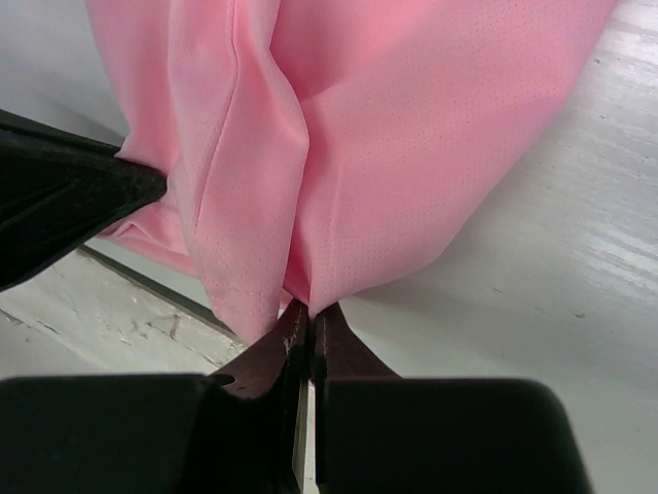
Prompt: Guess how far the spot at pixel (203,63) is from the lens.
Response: around 13.9 centimeters

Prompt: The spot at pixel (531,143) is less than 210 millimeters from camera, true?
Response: yes

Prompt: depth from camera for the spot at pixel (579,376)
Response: around 15.6 centimeters

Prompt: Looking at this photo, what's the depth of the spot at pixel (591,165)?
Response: around 13.0 centimeters

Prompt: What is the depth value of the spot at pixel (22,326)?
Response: around 29.3 centimeters

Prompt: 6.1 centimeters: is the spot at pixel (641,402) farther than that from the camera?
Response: yes

